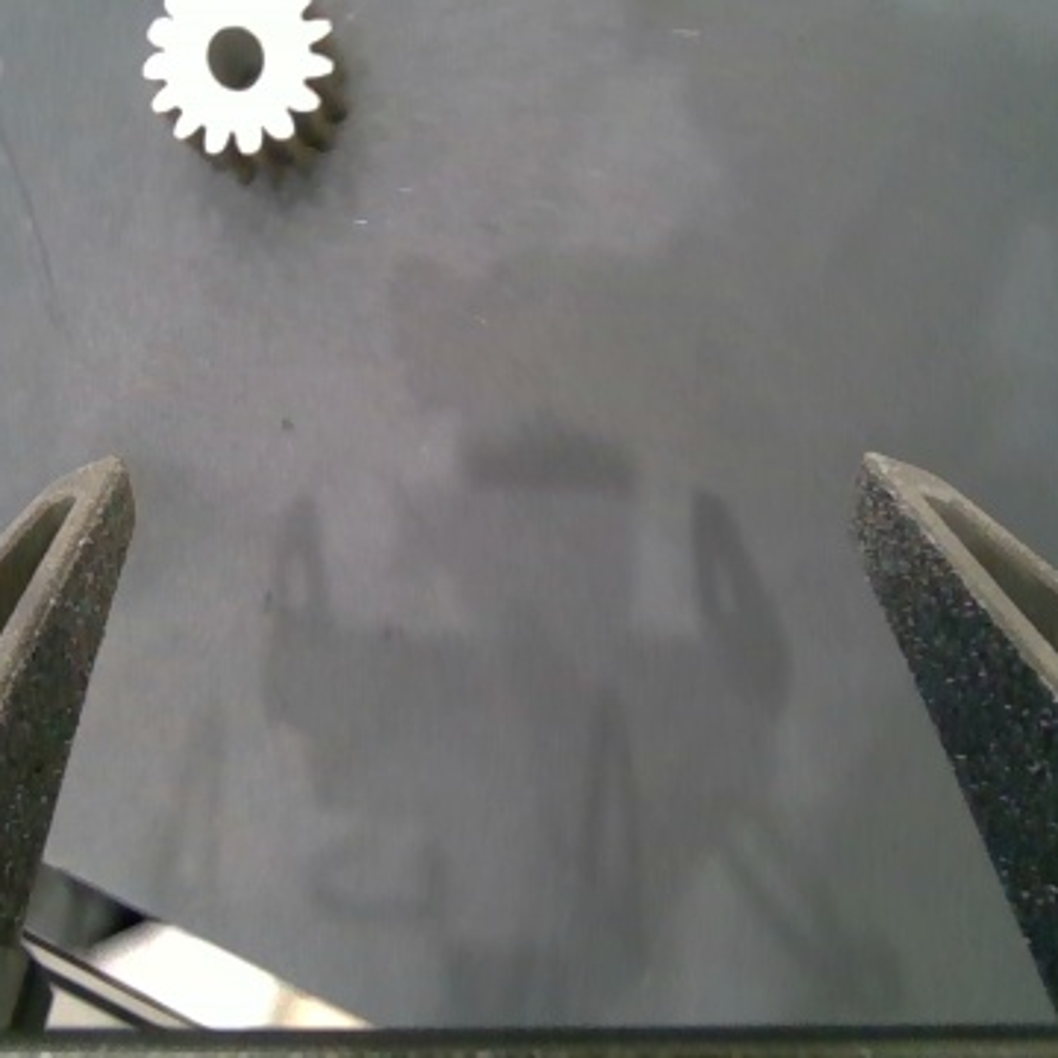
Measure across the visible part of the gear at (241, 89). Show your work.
Physical span: about 4.0 cm
Edges: (160, 89), (336, 89)
Apparent span = 336 - 160 = 176 px
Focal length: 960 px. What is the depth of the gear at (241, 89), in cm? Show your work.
Depth = focal length * physical span / apparent span = 960 * 4.0 / 176 = 21.8 cm
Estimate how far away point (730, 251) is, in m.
0.226
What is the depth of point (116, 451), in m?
0.249
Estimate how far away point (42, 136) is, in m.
0.243
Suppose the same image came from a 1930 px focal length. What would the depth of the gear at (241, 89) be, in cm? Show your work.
Depth = focal length * physical span / apparent span = 1930 * 4.0 / 176 = 43.9 cm
